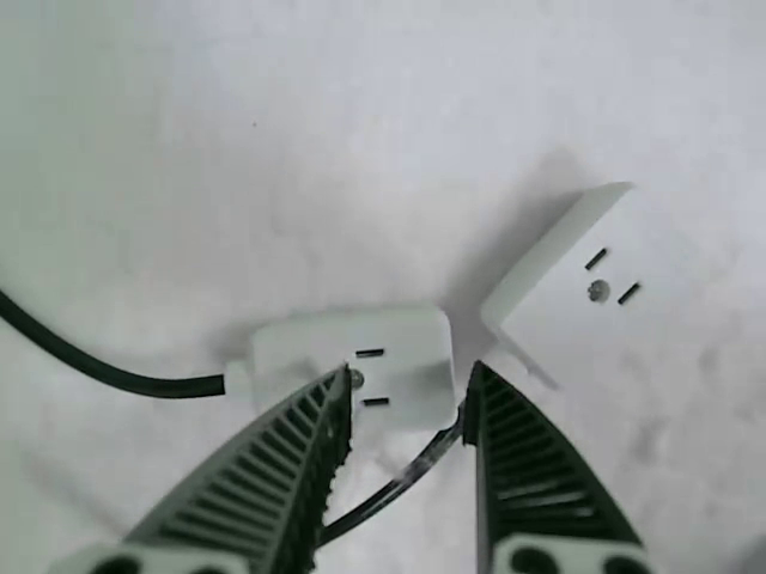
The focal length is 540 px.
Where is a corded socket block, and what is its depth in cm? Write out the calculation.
Position in the image: (395, 347)
Opposite edges: (226, 368), (453, 368)
Size in the image = 453 − 226 = 227 px
Physical size ≈ 5.5 cm
Depth = focal length × physical size ÷ size in the image = 540 × 5.5 ÷ 227 = 13.1 cm
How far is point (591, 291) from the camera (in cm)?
12.6
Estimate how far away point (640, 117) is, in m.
0.139
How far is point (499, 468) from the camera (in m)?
0.093
